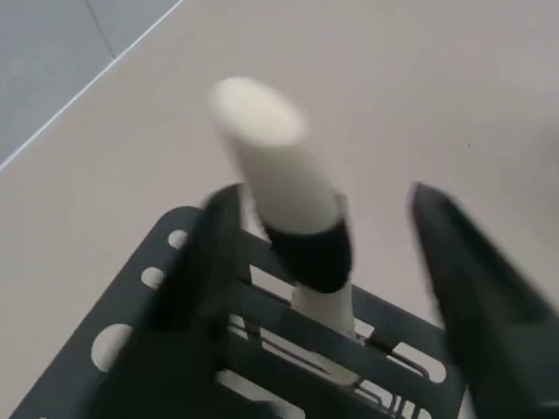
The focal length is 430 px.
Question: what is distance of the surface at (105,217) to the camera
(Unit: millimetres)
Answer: The depth is 464 millimetres.

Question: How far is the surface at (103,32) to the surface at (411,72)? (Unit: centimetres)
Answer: The distance is about 41.4 centimetres.

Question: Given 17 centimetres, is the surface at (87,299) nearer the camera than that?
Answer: no

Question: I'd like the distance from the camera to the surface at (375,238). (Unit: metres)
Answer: Maybe 0.420 metres.

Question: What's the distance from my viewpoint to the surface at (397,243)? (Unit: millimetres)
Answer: Close to 416 millimetres.

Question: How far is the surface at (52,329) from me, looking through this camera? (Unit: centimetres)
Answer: Estimated at 39.3 centimetres.

